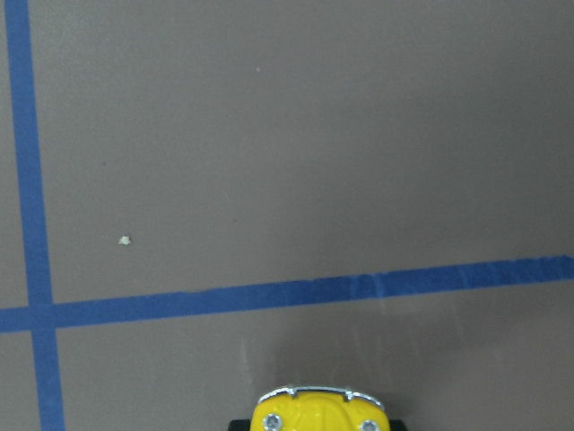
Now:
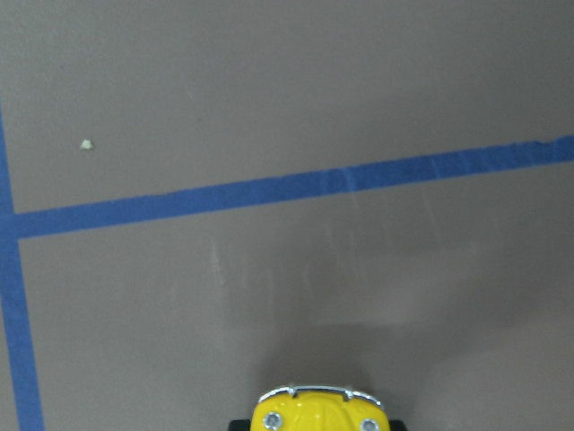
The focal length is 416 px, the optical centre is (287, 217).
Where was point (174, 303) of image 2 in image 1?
[203, 398]
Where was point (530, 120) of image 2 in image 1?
[560, 234]
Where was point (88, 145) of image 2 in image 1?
[126, 241]
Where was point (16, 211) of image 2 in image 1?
[55, 301]
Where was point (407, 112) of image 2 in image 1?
[438, 222]
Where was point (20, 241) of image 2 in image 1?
[57, 330]
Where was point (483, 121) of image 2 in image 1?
[514, 234]
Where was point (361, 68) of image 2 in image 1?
[395, 177]
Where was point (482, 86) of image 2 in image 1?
[514, 199]
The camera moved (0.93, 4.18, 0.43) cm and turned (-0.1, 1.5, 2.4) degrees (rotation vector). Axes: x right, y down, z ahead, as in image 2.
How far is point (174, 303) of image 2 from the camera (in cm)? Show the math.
Same point in image 1: (203, 398)
Lens distortion: small
With the camera's turn undone = (203, 398) rotated by (0.1, -1.5, -2.4) degrees = (199, 402)
Shift in y = 402 − 303 = 99 px
Pixels from centre = 402 − 217 = 185 px
Depth = (focal length × move down − pixels from centre × move ahead) / shift = (416 × 4.18 − 185 × 0.43) / 99 = (1738.88 − 79.55) / 99 = 1659.33 / 99 = 16.8 cm
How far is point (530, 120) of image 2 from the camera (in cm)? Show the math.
Same point in image 1: (560, 234)
Lens distortion: small
With the camera's turn undone = (560, 234) rotated by (0.1, -1.5, -2.4) degrees = (545, 222)
Shift in y = 222 − 120 = 102 px
Pixels from centre = 222 − 217 = 5 px
Depth = (focal length × move down − pixels from centre × move ahead) / shift = (416 × 4.18 − 5 × 0.43) / 102 = (1738.88 − 2.15) / 102 = 1736.73 / 102 = 17.0 cm
